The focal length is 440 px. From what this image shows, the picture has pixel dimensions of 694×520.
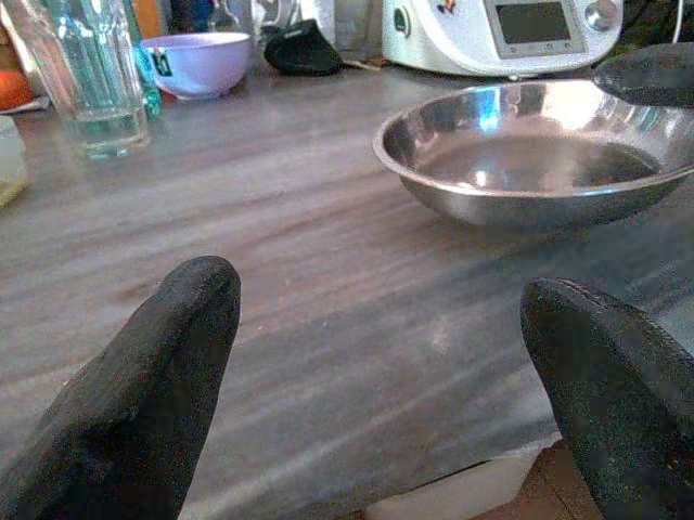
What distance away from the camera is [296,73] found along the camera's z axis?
0.600m

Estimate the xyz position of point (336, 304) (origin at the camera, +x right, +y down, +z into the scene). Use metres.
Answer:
(-0.006, 0.019, 0.177)

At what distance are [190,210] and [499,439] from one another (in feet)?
0.677

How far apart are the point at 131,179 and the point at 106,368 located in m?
0.279

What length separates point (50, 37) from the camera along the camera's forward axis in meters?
0.313

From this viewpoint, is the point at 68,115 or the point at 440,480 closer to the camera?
the point at 440,480

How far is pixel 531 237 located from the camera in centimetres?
21.4

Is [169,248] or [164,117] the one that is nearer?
[169,248]

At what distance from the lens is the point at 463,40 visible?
482 millimetres

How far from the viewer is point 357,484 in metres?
0.118

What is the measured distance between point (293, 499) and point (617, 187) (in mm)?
143

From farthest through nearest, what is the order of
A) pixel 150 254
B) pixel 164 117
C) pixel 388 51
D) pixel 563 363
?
pixel 388 51, pixel 164 117, pixel 150 254, pixel 563 363

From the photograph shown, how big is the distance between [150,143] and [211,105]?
0.122m

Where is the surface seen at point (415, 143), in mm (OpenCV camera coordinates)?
(36, -65, 249)

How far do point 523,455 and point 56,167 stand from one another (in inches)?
14.35

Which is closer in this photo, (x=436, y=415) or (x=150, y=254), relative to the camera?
(x=436, y=415)

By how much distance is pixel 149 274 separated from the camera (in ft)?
0.664

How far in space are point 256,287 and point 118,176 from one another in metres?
0.189

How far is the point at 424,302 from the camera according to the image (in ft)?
0.576

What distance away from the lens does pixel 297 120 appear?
1.357ft

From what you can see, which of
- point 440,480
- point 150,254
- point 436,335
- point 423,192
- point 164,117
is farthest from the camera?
point 164,117

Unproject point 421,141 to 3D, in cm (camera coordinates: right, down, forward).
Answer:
(4.0, -6.6, 25.1)

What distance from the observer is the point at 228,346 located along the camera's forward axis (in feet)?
0.311
